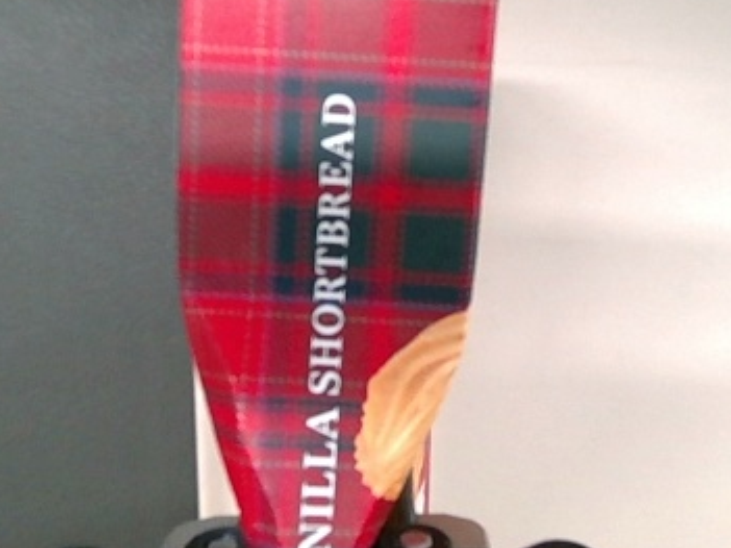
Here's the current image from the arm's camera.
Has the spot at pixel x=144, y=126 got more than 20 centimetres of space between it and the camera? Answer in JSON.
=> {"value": true}
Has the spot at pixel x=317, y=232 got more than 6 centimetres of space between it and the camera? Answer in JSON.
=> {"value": true}
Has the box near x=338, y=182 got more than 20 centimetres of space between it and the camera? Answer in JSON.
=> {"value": false}
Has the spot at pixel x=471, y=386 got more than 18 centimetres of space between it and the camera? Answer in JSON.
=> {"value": true}
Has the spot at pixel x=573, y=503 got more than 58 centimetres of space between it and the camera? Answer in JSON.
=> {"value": false}
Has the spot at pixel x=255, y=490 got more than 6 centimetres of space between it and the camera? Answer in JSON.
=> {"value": true}
